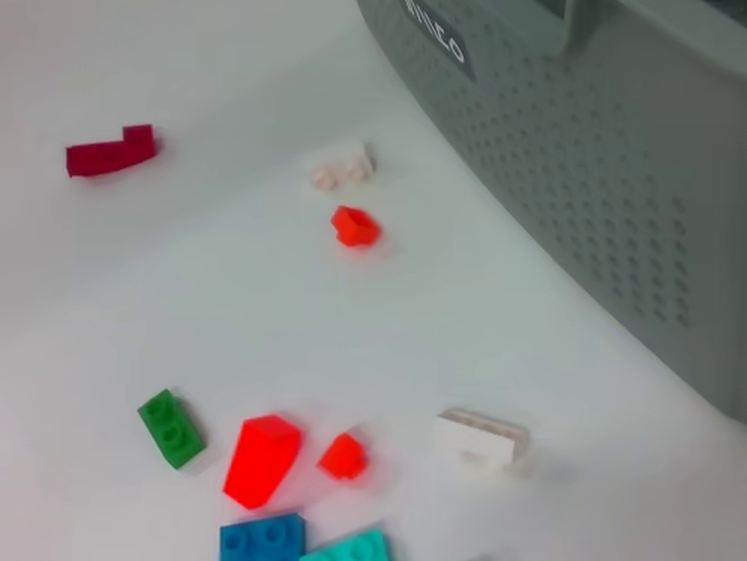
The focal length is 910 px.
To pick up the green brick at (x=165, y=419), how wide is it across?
0.016 meters
